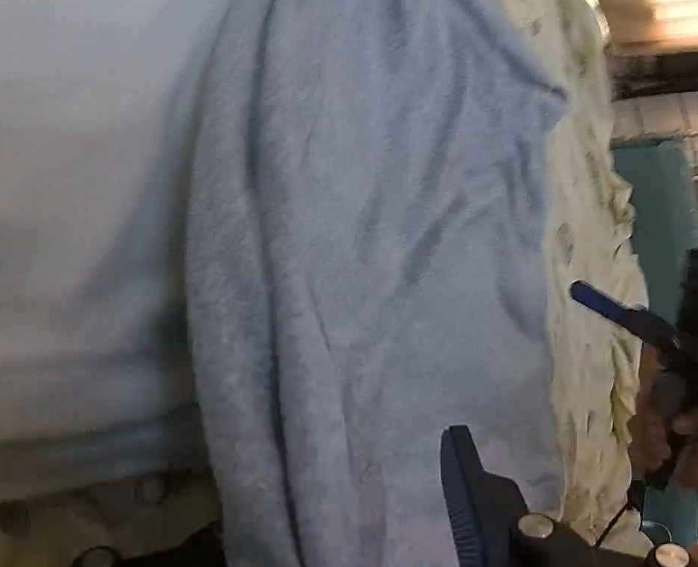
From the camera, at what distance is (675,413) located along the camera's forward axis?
0.867 feet

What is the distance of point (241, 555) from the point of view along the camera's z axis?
7.8 cm

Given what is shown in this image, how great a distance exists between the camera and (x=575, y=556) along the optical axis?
0.205 feet

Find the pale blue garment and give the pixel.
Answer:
(367,242)

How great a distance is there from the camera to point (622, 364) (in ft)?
2.022

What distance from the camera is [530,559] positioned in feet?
0.221

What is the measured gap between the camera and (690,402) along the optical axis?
25.8cm

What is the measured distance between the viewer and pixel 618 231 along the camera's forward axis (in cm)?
70.1

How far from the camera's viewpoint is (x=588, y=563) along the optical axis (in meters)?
0.060
